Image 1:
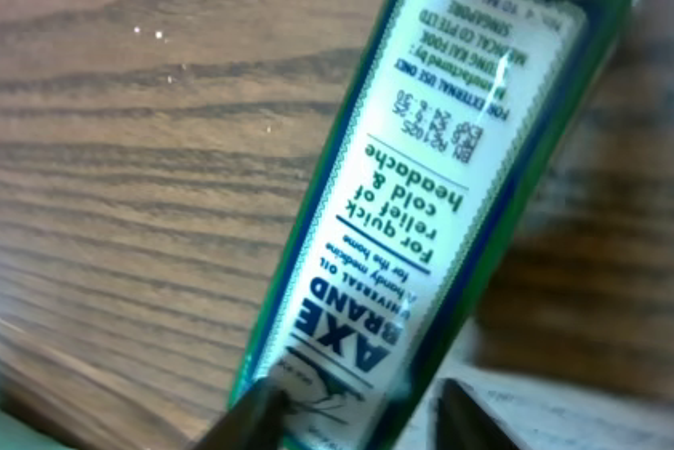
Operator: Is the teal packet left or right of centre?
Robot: Right.
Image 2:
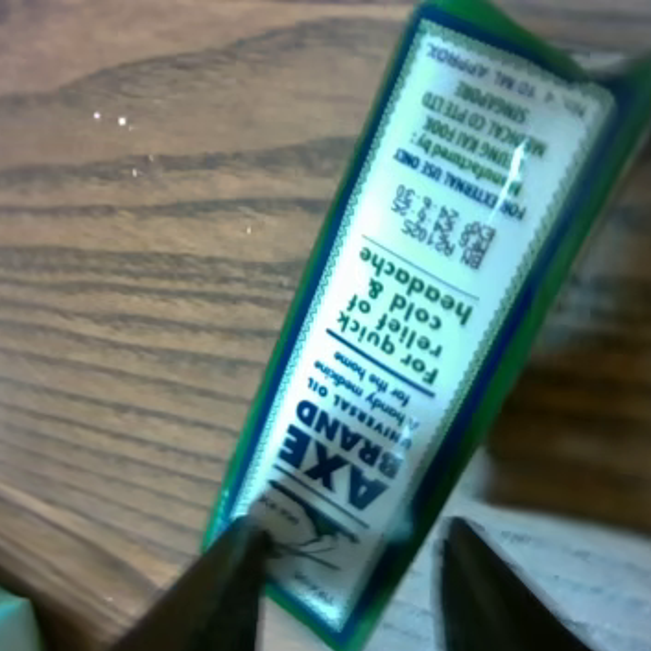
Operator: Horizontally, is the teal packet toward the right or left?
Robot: Right.
